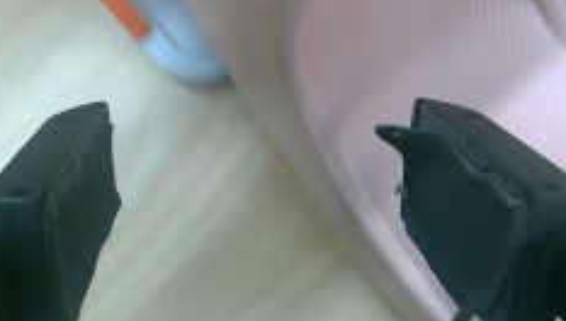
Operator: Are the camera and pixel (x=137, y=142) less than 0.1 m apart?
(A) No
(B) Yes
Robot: A
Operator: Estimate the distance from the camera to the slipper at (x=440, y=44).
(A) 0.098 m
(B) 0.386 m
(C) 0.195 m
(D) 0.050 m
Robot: C
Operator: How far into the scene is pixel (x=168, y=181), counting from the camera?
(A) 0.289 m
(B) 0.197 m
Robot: B
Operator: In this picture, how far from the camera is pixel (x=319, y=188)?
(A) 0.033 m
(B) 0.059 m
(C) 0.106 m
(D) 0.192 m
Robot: D
